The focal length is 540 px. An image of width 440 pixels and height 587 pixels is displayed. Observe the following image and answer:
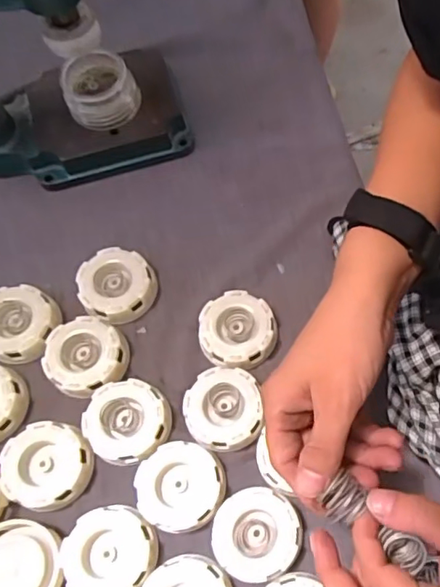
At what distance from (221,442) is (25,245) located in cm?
25.3

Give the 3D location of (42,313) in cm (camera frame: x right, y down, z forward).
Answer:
(-13.7, 1.9, 45.9)

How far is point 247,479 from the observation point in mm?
396

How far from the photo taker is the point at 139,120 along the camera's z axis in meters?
0.51

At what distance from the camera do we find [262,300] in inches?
17.09

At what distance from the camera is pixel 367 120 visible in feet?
4.52

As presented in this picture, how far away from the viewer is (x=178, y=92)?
55.9cm

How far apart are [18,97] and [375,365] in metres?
0.43

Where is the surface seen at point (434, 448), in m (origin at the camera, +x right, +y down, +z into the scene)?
(0.153, 0.110, 0.352)

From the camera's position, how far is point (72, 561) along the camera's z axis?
0.37 m

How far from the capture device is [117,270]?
18.41 inches

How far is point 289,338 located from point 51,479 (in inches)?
8.15

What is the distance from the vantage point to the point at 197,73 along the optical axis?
0.58 meters

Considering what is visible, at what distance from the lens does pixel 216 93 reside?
56.7cm

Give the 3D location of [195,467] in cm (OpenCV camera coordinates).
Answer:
(-1.5, 12.9, 39.1)

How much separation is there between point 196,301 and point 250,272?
0.05 meters

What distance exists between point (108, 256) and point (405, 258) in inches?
10.14

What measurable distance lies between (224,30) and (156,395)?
401mm
